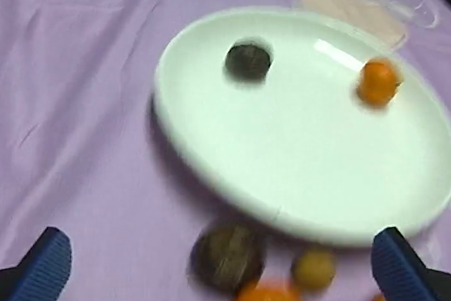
1. Suppose the small orange near (x=379, y=82) gets carried past the dark brown fruit near (x=249, y=62) to its far side. Would it go left or right across the image?
Left.
2. Someone meant to say 'the right one' of the dark brown fruit near (x=249, y=62) and the small orange near (x=379, y=82), as the camera sees them, but said 'the left one' by mistake. Which did they intend, the dark brown fruit near (x=249, y=62) or the small orange near (x=379, y=82)?
The small orange.
